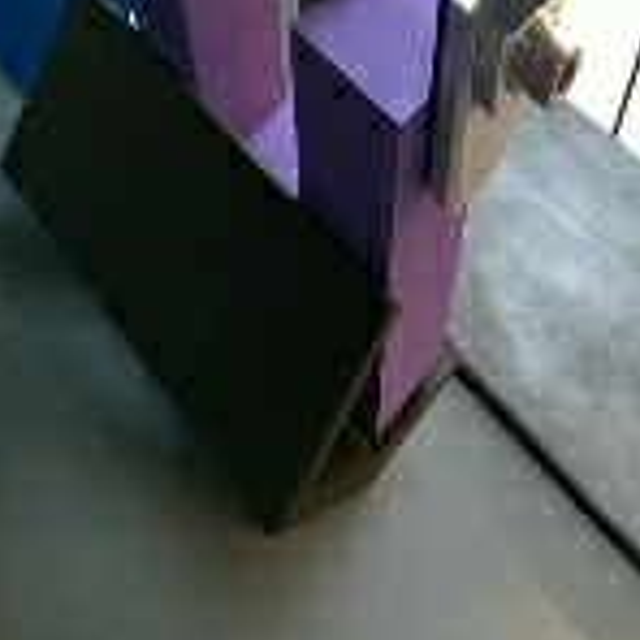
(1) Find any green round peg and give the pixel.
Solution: Green round peg not found
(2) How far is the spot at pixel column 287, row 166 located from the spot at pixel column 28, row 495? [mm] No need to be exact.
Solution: About 105mm
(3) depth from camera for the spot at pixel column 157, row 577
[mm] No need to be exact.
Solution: About 125mm
